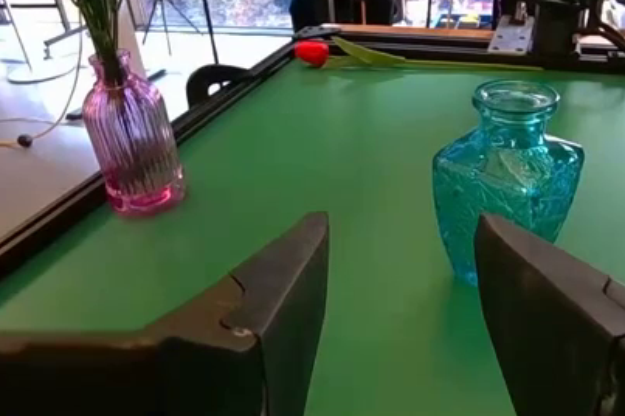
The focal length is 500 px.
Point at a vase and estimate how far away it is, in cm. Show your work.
Position in the image: (506, 169)
Opposite edges: (434, 203), (574, 143)
Size in pixels = √((574 − 434)² + (203 − 143)²) = 152 px
Real size ≈ 8.8 cm
Depth = focal length × real size / size in pixels = 500 × 8.8 / 152 = 28.9 cm
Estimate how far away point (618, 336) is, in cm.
5.9
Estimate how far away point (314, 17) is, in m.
2.49
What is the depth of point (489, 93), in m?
0.28
